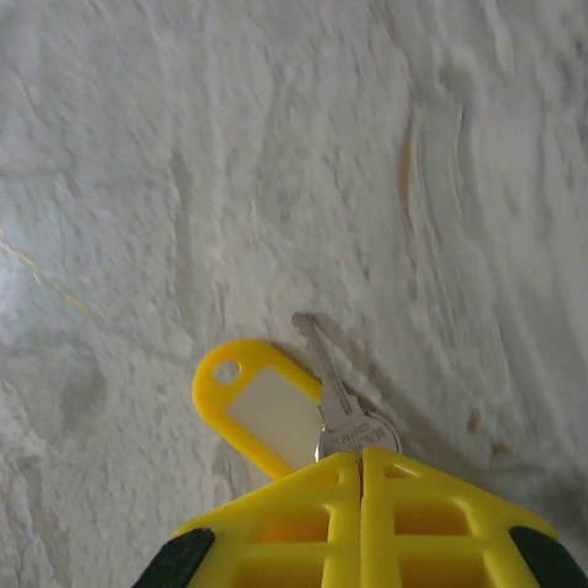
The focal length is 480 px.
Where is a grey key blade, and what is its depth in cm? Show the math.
Location: (338, 404)
Endpoints: (311, 314), (344, 423)
Size in the image = √((344 − 311)² + (423 − 314)²) = 114 px
Real size ≈ 2.6 cm
Distance from the camera = focal length × real size ÷ size in the image = 480 × 2.6 ÷ 114 = 10.9 cm
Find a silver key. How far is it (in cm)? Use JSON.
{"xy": [352, 429], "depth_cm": 10.6}
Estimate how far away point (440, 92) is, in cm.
10.5
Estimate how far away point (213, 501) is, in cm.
11.6
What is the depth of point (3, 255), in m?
0.133
